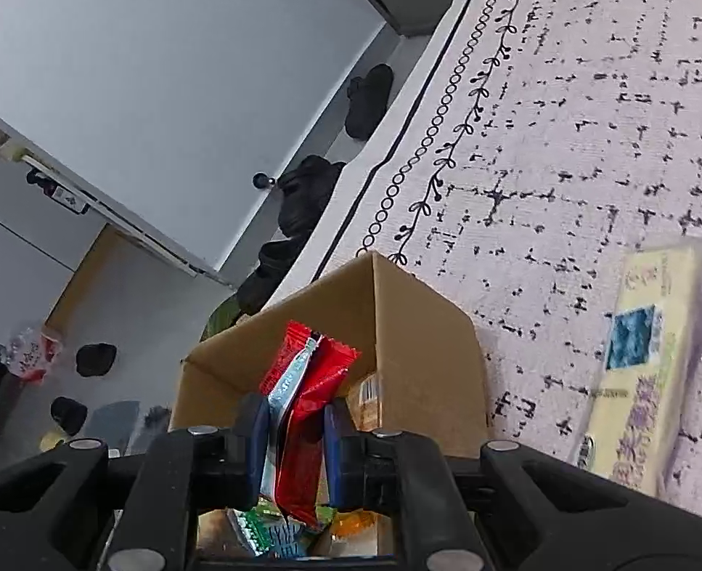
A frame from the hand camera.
how far between the spot at (423, 471) and the red snack packet at (308, 402)
No need to be exact. Say it as you would aloud.
Five centimetres.
Quick one: depth of the pale yellow snack bar at (645, 373)? No need to be exact. Say it as you would aloud.
Nineteen centimetres.
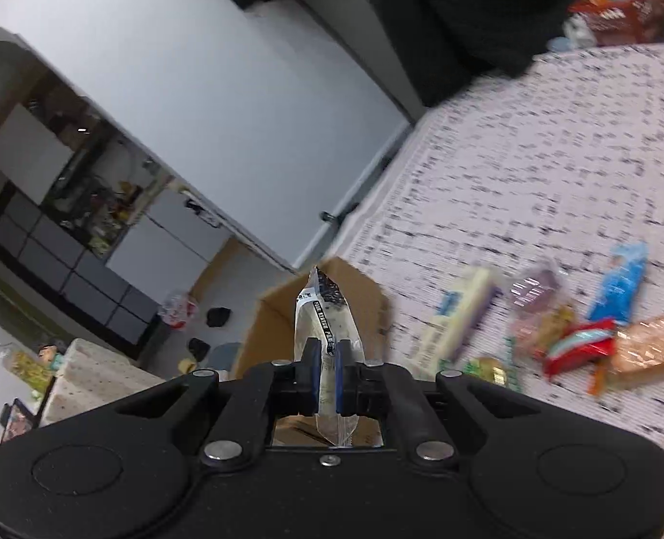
how far between the blue packet at (620, 285) and the red wrapper at (579, 345)
No need to be exact. Say it as you would aloud.
Five centimetres.
Quick one: depth of the blue packet at (620, 285)? No need to be exact. Say it as you would aloud.
Nineteen centimetres.
